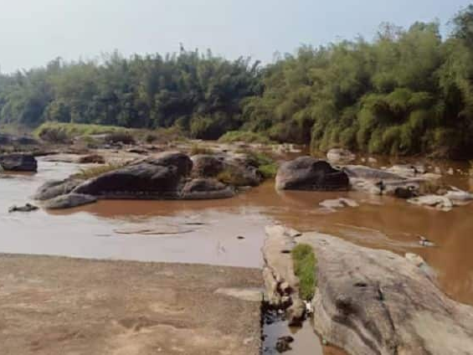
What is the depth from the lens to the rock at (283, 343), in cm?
514.1
